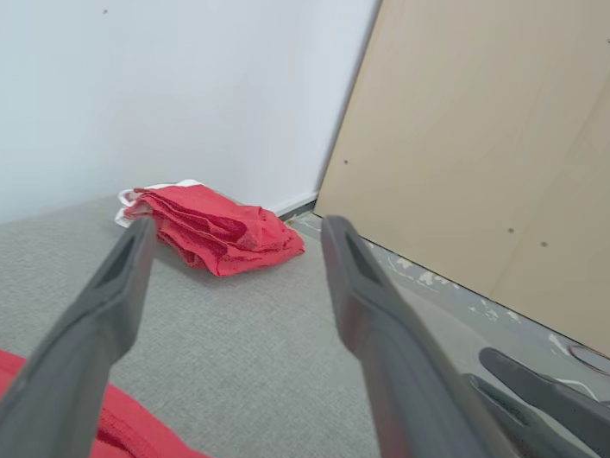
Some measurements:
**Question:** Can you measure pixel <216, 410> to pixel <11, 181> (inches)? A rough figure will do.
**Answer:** ~18 in

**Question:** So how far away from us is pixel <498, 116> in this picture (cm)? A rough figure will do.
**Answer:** It's 131 cm away.

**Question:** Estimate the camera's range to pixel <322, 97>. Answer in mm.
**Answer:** Looks like 1250 mm.

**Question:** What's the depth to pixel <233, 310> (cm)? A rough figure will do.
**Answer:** Close to 36 cm.

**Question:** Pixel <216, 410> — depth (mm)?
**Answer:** 264 mm.

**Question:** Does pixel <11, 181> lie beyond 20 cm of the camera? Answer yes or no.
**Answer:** Yes.

